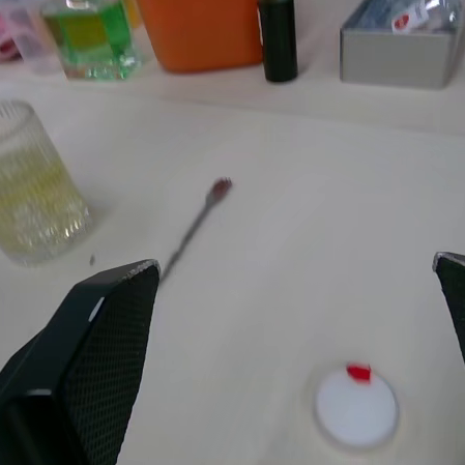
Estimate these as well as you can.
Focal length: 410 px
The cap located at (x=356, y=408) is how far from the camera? 182 mm
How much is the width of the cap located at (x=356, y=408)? 38 mm
